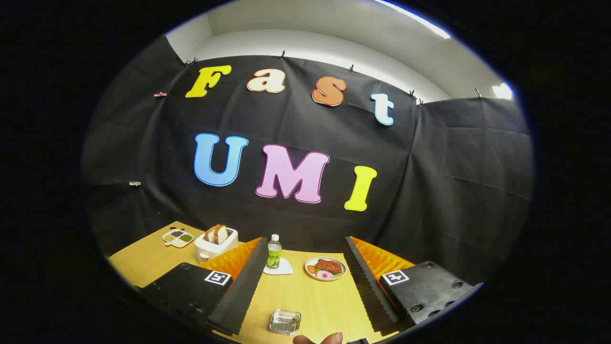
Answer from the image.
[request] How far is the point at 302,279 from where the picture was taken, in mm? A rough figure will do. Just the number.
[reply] 538
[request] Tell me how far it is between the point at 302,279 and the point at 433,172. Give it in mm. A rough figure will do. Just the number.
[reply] 965
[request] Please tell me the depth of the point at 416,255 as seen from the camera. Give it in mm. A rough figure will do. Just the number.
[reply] 671
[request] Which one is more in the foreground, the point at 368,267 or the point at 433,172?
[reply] point at 368,267
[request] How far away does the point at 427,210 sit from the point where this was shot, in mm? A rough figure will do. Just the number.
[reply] 711
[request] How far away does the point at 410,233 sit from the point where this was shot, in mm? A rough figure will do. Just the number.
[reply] 775
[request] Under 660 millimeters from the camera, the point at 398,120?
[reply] No
